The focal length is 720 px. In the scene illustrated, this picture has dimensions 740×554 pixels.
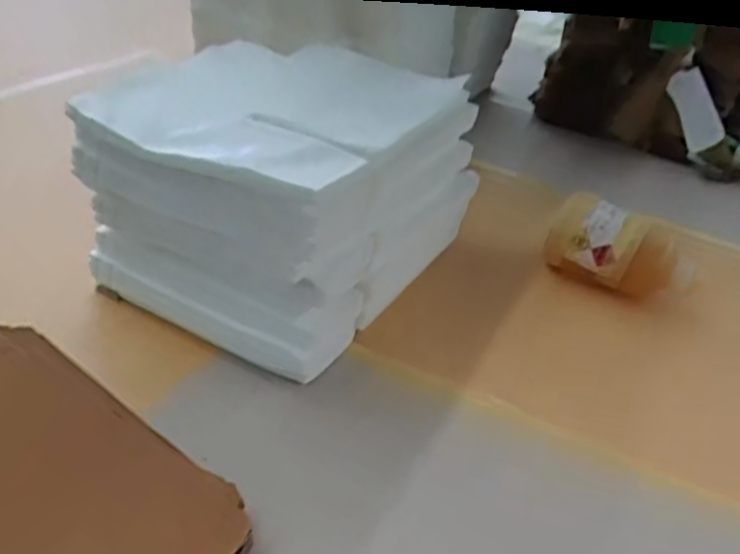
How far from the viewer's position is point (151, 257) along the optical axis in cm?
45.3

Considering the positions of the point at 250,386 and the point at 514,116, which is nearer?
the point at 250,386

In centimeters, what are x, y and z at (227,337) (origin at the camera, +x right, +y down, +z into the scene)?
(-8.9, 3.8, 44.8)

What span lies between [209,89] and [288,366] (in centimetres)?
19.7

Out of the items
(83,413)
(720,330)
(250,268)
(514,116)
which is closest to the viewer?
(83,413)

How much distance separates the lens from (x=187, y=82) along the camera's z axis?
484 millimetres

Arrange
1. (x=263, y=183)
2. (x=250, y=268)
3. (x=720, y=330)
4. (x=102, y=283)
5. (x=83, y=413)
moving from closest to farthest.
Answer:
(x=83, y=413)
(x=263, y=183)
(x=250, y=268)
(x=102, y=283)
(x=720, y=330)

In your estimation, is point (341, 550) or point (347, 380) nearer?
point (341, 550)

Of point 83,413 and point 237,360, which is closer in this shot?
point 83,413

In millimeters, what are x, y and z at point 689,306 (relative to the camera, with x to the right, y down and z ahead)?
(259, 24, 585)

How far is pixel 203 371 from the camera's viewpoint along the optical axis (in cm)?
44.7

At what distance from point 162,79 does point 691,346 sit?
1.546 ft

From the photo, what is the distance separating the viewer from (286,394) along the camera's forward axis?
44.0 cm

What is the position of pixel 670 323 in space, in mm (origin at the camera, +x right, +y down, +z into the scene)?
(250, 38, 598)

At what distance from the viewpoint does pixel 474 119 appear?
552mm

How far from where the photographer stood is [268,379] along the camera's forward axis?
446 mm

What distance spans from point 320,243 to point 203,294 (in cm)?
9.7

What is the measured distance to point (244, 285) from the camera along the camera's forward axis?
0.428 meters

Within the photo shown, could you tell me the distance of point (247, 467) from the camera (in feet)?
1.300

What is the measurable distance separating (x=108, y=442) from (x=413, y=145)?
273 mm

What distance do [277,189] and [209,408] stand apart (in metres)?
0.141

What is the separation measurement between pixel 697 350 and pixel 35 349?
516mm

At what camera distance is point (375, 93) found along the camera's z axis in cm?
49.5
